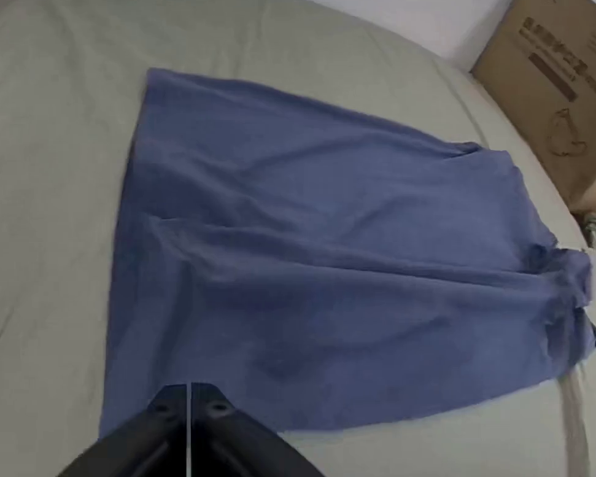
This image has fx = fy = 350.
The photo places the spot at pixel [238, 352] at a depth of 204 mm.
In the real scene, the spot at pixel [81, 86] and the spot at pixel [243, 300] are separated by 272 mm, point to point.
The spot at pixel [210, 372] lies at roughly 189 mm from the camera.
In this image, the depth of the spot at pixel [344, 137] is roughly 397 mm.
The spot at pixel [85, 122] appears at a camera distance of 257 mm.
